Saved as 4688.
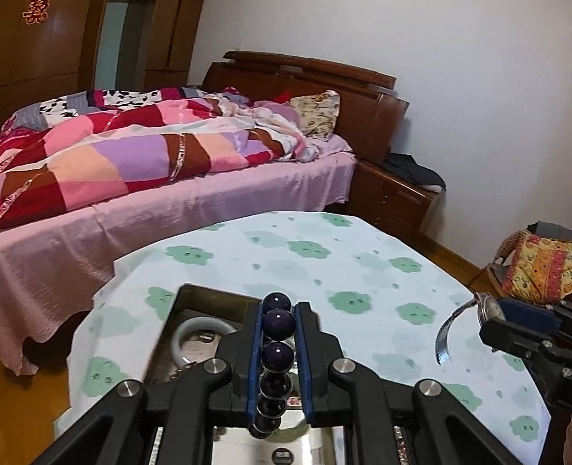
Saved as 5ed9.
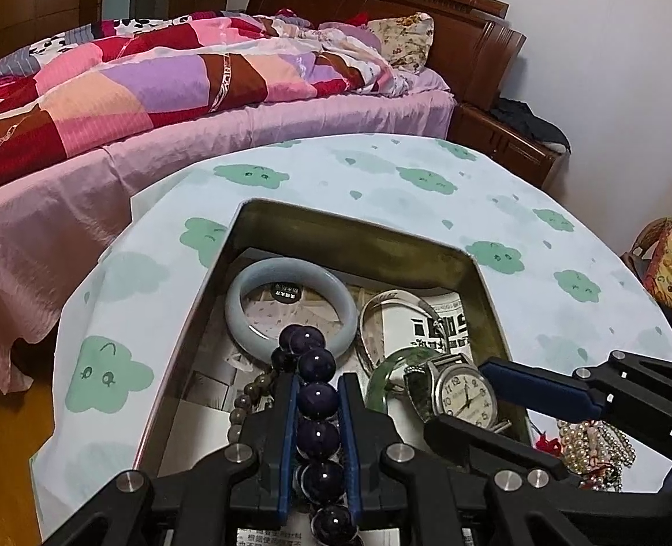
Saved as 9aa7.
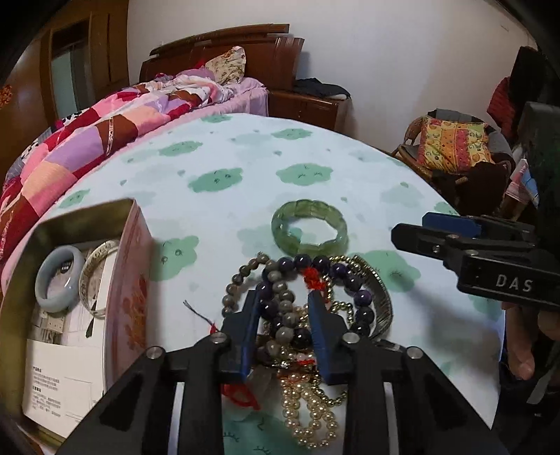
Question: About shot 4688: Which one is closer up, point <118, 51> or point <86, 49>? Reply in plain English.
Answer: For point <118, 51> versus point <86, 49>, closer to the camera is point <86, 49>.

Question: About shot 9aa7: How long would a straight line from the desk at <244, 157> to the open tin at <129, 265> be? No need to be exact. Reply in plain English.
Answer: The direct distance between the desk at <244, 157> and the open tin at <129, 265> works out to 0.2 meters.

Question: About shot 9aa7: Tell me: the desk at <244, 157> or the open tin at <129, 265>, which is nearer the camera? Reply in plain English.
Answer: Checking the desk at <244, 157> against the open tin at <129, 265>, the one with less depth is the open tin.

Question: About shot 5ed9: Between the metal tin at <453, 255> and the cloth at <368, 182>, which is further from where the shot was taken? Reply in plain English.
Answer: Given the cloth at <368, 182> and the metal tin at <453, 255>, the farther one from the lens is the cloth.

